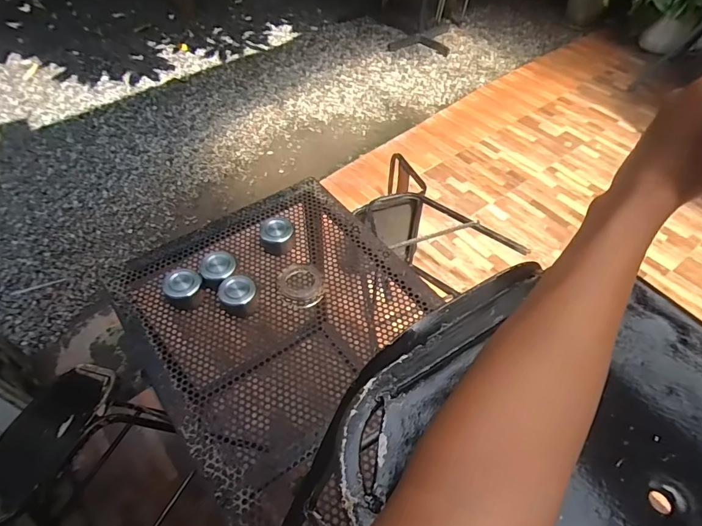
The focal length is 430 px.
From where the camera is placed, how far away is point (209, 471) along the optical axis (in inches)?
27.40

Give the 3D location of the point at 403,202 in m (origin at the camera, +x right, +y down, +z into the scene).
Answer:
(0.207, -0.238, 1.724)

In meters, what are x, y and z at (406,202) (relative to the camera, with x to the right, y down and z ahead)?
(0.218, -0.239, 1.730)

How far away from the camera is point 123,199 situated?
2.133 metres

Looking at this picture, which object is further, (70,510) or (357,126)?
(357,126)

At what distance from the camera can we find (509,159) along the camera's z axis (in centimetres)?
245.1

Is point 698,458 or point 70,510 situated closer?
point 698,458

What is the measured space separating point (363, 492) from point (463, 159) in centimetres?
241.4

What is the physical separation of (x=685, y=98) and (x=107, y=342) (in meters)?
1.852

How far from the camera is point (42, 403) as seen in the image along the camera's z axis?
1065mm

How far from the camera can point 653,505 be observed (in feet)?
0.861

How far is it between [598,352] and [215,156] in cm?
246.6

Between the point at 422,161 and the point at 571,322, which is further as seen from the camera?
the point at 422,161

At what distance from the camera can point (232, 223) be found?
1086mm

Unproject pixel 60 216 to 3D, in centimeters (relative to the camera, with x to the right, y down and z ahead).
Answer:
(-140.5, -22.3, 205.7)

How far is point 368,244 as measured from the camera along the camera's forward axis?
103.6 cm

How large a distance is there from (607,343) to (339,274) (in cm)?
73.7

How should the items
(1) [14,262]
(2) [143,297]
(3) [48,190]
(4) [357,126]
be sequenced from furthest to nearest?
(4) [357,126]
(3) [48,190]
(1) [14,262]
(2) [143,297]

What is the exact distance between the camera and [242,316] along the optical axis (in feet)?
2.932

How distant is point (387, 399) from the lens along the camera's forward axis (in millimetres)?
294

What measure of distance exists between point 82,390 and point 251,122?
202.4 cm

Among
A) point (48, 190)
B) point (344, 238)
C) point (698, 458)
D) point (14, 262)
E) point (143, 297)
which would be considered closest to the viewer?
point (698, 458)

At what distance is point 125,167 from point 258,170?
0.719m
